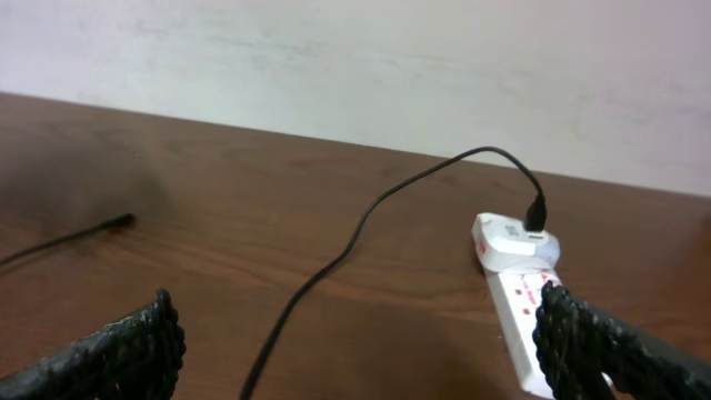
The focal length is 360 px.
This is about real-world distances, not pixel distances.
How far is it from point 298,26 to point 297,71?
66 mm

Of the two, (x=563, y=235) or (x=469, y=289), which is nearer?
(x=469, y=289)

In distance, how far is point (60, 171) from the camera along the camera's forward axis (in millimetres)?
450

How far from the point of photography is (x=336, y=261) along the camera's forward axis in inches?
13.89

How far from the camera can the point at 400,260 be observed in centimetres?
36.6

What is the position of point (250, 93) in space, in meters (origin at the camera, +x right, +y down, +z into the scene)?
(-0.167, -0.171, 0.591)

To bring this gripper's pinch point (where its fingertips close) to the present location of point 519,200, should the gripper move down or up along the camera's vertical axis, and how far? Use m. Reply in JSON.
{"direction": "up", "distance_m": 0.032}

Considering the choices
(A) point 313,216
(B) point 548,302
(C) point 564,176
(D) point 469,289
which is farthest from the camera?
(C) point 564,176

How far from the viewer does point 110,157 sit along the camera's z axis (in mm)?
495

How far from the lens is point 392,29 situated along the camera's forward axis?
524 millimetres

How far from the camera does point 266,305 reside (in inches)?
11.92

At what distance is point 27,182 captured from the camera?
0.42 m

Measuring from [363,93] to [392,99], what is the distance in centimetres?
4.7

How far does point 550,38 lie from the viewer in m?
0.51

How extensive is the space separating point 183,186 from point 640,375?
46.8cm

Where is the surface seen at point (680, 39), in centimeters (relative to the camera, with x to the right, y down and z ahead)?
(45.3, -21.9, 49.4)

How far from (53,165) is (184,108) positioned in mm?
213

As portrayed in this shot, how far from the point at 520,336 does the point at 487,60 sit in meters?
0.41

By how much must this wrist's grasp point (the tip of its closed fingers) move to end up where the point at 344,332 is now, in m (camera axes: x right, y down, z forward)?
(-0.006, 0.072, 0.191)

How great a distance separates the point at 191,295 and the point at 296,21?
16.29 inches

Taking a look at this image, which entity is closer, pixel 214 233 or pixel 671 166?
pixel 214 233

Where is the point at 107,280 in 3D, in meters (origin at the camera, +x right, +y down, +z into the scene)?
(-0.211, 0.071, 0.309)

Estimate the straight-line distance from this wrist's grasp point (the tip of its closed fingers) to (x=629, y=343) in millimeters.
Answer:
59

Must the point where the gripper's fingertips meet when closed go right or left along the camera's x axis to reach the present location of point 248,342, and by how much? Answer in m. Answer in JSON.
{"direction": "left", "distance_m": 0.078}

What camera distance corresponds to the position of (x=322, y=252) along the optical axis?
14.39 inches

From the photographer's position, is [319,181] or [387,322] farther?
[319,181]

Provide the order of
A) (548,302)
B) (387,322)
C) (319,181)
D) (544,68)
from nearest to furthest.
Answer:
(548,302), (387,322), (319,181), (544,68)
